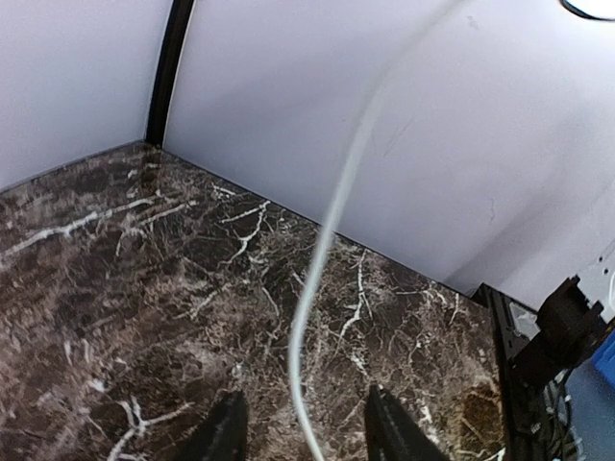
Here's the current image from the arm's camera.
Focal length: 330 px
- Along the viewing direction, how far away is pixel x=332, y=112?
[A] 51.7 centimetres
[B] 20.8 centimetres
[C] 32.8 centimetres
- A
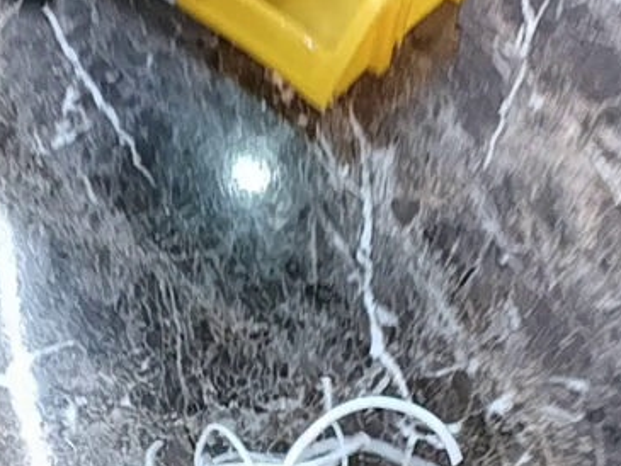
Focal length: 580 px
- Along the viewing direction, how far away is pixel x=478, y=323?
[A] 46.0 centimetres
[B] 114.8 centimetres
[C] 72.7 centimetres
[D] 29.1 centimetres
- D
